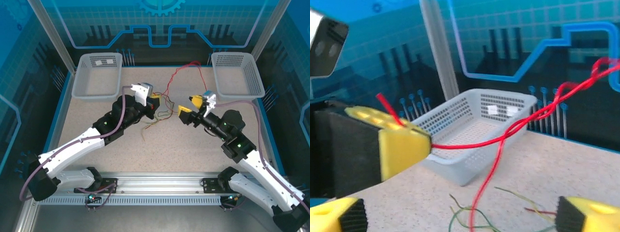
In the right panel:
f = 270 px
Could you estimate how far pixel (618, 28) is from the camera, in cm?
53.2 cm

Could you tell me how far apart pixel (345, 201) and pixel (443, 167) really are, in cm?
52.1 cm

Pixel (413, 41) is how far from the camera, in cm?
86.7 cm

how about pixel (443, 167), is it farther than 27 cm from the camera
yes

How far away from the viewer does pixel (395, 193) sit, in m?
0.660 m

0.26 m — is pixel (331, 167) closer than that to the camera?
yes

